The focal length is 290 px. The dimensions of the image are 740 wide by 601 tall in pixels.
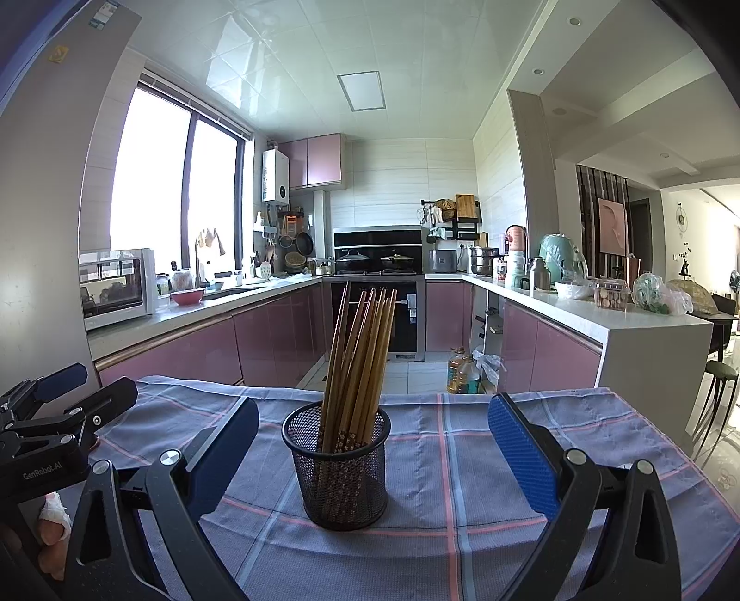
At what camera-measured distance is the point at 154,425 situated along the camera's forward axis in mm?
317

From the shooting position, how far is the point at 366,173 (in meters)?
2.716

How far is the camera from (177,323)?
790 millimetres

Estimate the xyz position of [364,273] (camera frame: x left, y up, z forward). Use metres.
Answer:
(0.067, 0.405, 2.446)

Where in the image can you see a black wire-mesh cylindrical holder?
(341, 467)

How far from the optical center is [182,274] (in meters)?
1.314

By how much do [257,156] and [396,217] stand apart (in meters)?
1.518

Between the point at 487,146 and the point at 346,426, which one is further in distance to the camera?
the point at 487,146

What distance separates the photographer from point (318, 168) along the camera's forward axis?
2502 mm

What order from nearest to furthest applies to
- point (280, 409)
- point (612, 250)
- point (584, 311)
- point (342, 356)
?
point (342, 356)
point (280, 409)
point (584, 311)
point (612, 250)

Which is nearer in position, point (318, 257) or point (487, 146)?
point (487, 146)

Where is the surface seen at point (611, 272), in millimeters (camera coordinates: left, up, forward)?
(-2969, 590, 2547)

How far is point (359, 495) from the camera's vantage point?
19.5cm

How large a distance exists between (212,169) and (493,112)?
2303 mm

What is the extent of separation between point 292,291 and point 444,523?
1834 millimetres

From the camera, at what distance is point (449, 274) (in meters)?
2.287

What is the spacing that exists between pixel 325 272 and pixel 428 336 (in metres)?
1.148

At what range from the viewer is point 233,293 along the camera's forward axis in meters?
1.625
